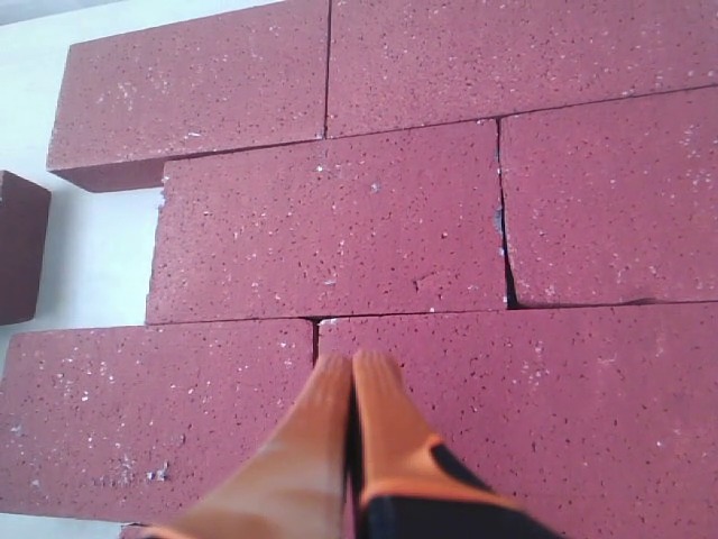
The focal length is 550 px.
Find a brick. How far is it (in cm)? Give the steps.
Location: (579, 410)
Edge pixels: (518, 311), (518, 498)
Size in the image = 498 - 311 = 187 px
True size ≈ 9.3 cm
Distance from the camera = focal length · true size / size in the image = 550 · 9.3 / 187 = 27.4 cm
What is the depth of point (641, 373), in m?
0.277
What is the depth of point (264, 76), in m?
0.402
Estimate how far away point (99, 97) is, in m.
0.447
